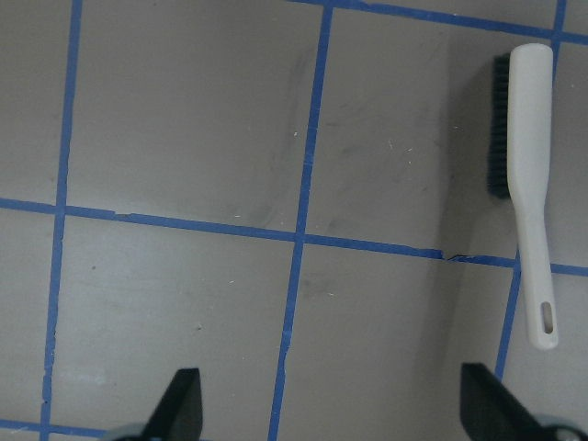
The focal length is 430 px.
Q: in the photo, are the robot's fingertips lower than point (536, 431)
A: No.
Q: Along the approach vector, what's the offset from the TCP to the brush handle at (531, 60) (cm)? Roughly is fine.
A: The along-axis distance from the fingertips to the brush handle at (531, 60) works out to 24 cm.
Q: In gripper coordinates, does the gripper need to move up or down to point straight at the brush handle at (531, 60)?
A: In the gripper's own frame, pointing straight at the brush handle at (531, 60) requires the gripper to move up.
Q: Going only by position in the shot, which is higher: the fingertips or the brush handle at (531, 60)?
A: The brush handle at (531, 60) is higher in the shot.
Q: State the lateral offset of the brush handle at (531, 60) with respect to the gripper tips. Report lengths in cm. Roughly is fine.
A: The left/right gap between the gripper fingers and the brush handle at (531, 60) measures 20 cm right.
